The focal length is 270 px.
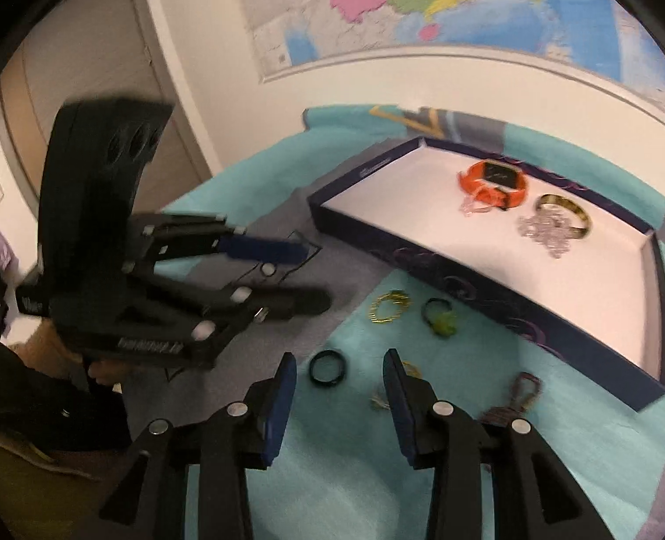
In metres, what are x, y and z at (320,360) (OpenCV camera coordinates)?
(-0.007, 0.052, 0.149)

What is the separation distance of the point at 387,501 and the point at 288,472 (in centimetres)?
5.1

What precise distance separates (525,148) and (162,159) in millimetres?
1403

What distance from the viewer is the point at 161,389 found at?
15.3cm

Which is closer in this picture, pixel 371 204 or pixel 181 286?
pixel 181 286

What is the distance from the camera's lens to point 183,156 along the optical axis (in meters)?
1.134

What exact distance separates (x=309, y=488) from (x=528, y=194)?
0.301m

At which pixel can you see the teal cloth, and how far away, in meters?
(337,494), 0.093 meters

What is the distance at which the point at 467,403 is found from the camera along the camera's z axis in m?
0.110

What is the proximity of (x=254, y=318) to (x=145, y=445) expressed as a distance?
0.073 metres

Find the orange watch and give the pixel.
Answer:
(495, 182)

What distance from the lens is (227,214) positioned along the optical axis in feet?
1.032

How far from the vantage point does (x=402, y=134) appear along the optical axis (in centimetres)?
40.6

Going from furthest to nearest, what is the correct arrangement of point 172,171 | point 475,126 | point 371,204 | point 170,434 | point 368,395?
1. point 172,171
2. point 475,126
3. point 371,204
4. point 368,395
5. point 170,434

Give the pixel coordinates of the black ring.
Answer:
(328, 368)

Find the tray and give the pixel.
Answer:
[600,358]

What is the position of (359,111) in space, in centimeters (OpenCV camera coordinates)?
(4.7, -29.6, 43.9)

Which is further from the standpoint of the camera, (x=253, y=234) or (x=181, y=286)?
(x=253, y=234)

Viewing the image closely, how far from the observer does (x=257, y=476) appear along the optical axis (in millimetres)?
104

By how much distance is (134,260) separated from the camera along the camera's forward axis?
10.5 centimetres

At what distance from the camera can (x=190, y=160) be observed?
1169 millimetres
